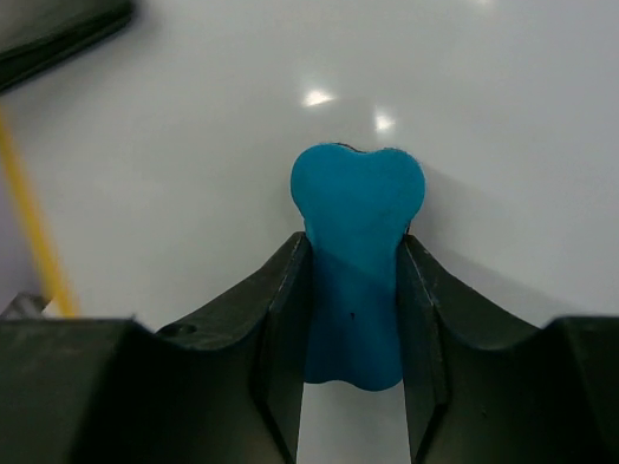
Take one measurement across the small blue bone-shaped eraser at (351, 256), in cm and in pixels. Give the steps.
Physical size ≈ 6.7 cm
Endpoints: (341, 379), (360, 152)
Size in pixels = √((360 − 341)² + (379 − 152)²) = 228 px
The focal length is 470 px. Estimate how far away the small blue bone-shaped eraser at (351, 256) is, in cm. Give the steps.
Distance = focal length × physical size ÷ size in pixels = 470 × 6.7 ÷ 228 = 13.8 cm
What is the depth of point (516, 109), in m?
0.150
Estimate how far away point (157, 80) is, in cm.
14.4
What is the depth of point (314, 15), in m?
0.143
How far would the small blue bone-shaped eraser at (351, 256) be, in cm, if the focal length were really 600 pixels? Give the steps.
Distance = focal length × physical size ÷ size in pixels = 600 × 6.7 ÷ 228 = 17.6 cm
